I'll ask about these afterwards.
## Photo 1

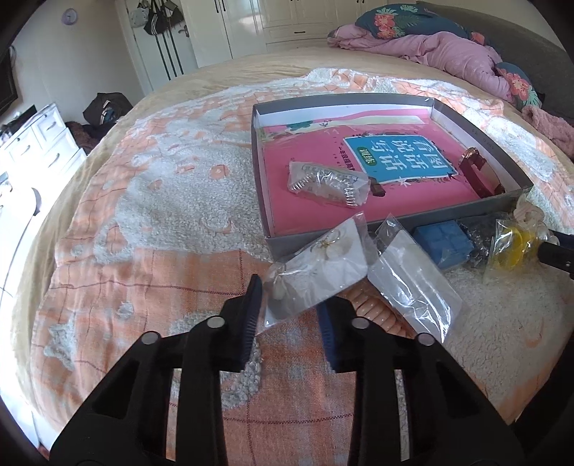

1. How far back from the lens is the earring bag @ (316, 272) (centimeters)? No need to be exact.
10 cm from the camera.
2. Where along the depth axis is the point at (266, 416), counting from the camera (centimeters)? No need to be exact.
9 cm from the camera.
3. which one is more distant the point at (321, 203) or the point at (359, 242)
I'd go with the point at (321, 203).
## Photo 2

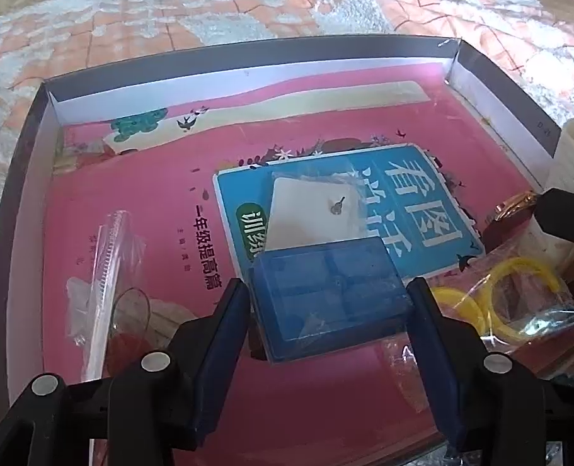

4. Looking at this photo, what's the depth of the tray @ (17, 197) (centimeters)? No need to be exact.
Estimated at 15 cm.
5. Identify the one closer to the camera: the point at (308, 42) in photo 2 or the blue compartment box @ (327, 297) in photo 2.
Going with the blue compartment box @ (327, 297) in photo 2.
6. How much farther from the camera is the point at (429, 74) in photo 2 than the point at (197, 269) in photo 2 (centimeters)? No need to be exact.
It's 10 cm farther away.
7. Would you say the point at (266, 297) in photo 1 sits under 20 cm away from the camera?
yes
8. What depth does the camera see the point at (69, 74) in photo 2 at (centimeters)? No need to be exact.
Looks like 20 cm.
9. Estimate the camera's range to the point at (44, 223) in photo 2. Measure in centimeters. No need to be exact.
About 17 cm from the camera.
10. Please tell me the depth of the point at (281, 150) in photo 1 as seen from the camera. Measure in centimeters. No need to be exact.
It's roughly 24 cm from the lens.
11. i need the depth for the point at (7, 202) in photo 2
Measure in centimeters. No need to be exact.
Close to 14 cm.
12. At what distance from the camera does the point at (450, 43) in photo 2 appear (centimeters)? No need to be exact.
I'd estimate 25 cm.
